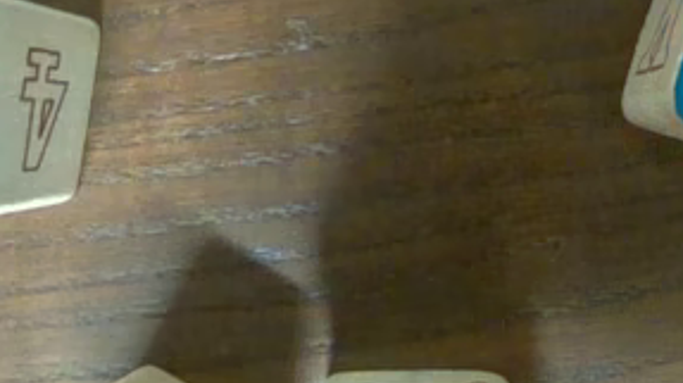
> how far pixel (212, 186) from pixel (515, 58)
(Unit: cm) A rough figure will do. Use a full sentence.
The straight-line distance between pixel (212, 186) and pixel (515, 58) is 5 cm.
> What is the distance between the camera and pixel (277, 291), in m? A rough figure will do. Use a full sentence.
Pixel (277, 291) is at a depth of 0.13 m.
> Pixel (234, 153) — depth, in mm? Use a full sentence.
In this image, the depth of pixel (234, 153) is roughly 130 mm.
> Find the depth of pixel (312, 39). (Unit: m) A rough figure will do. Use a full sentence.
In camera coordinates, pixel (312, 39) has a depth of 0.13 m.
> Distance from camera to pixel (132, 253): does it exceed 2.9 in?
Yes
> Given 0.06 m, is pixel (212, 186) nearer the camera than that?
No
